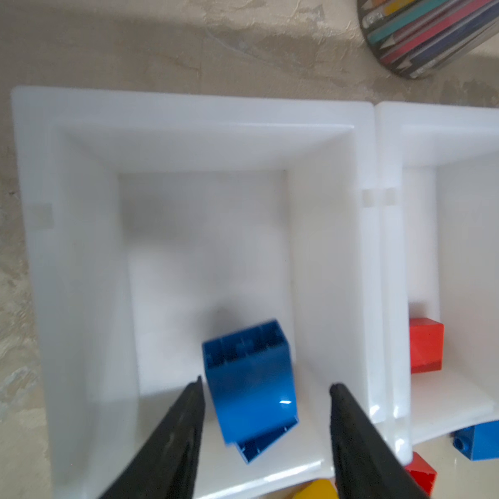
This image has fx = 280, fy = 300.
After rotating the picture half a turn, is the small blue plastic brick at (483, 440) on the right or left of the blue lego at (247, 357)? Answer in JSON.
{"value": "left"}

With only the camera's flash lighting them and equally reflective surfaces, which should I tell someone will look brighter, the blue lego at (247, 357) or the small blue plastic brick at (483, 440)? Answer in JSON.
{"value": "the blue lego"}

If a printer prints this photo starting from its bottom edge, which of the small blue plastic brick at (483, 440) or the blue lego at (247, 357) gets printed first? Answer in JSON.
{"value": "the small blue plastic brick"}

Panning which way, left or right, would be a mistake if you want the small blue plastic brick at (483, 440) centred in the shot? Answer in JSON.
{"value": "left"}

